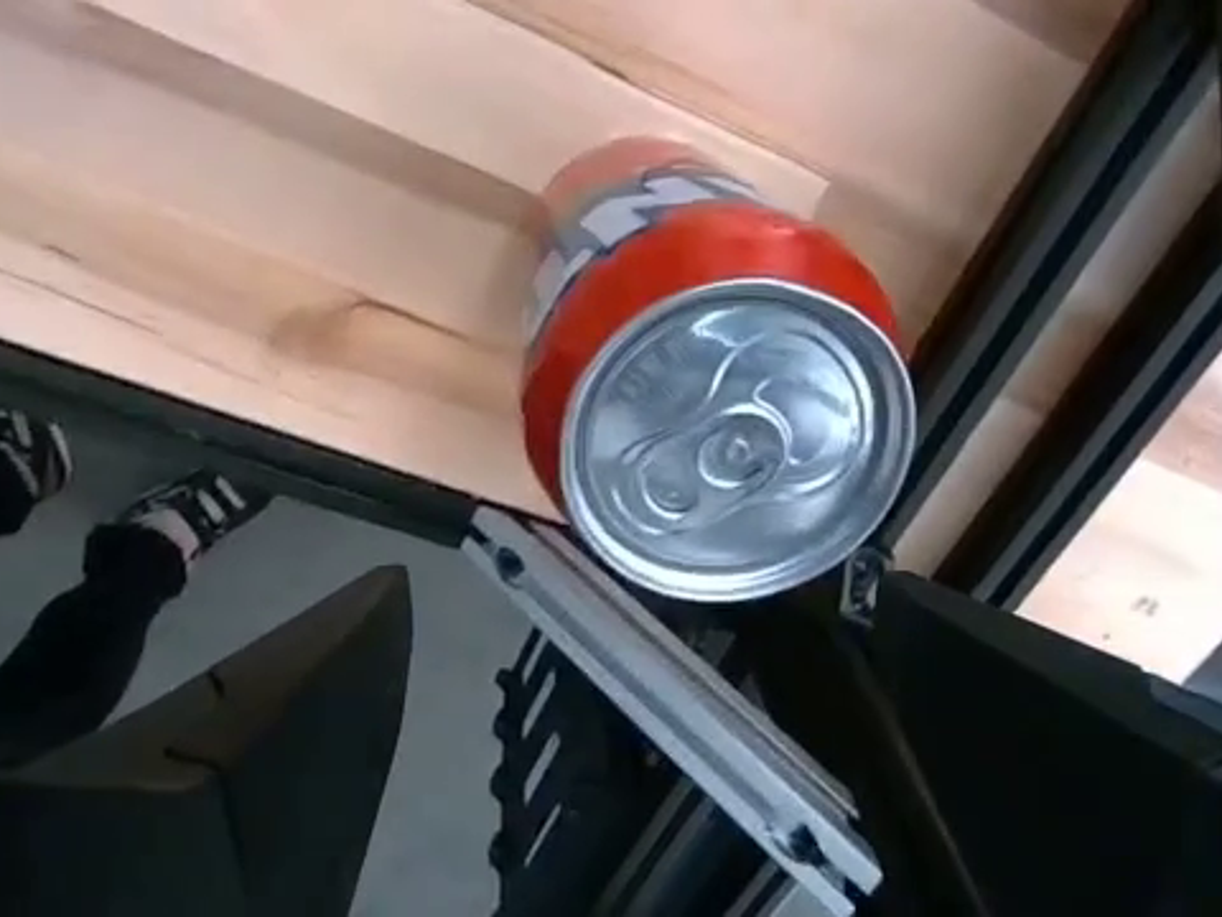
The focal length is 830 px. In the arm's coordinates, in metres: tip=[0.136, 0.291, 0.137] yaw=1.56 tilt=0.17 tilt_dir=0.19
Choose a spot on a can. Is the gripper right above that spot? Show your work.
Can: pixel (719, 398)
Going straight down, the gripper lands at: (650, 512)
Error right in the image: about 0.009 m
Error up in the image: about 0.018 m
Image right, in the arm's axes = (cos(yaw), sin(yaw)) = (cos(1.56), sin(1.56)) = (0.011, 1.000)
Image up, in the arm's axes = (-sin(yaw), cos(yaw)) = (-1.000, 0.011)
Move = error right * image right + error up * image up = 0.009 * (0.011, 1.000) + 0.018 * (-1.000, 0.011) = (-0.018, 0.009) m
Goal = tip + move = (0.136, 0.291) + (-0.018, 0.009) = (0.118, 0.300) m
Length of the move = sqrt((-0.018)^2 + 0.009^2) = 0.02012 m
Lined up (within 0.02 m)? 0.02012 >= 0.02, so no
